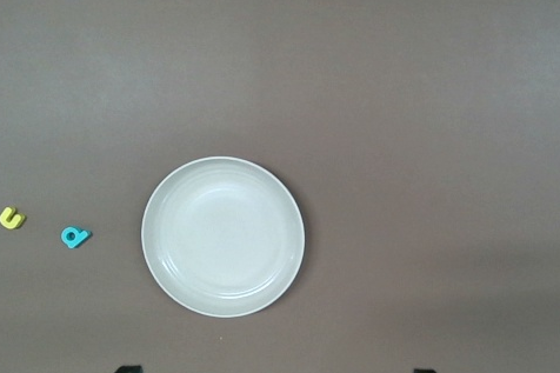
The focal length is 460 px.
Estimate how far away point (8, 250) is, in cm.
58.2
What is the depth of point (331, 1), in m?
0.53
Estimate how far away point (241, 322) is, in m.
0.59
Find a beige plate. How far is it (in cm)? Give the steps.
Location: (224, 235)
Edge pixels: (141, 237), (305, 237)
Size in the image = 305 − 141 = 164 px
Physical size ≈ 20.0 cm
Distance = focal length × physical size ÷ size in the image = 460 × 20.0 ÷ 164 = 56.1 cm
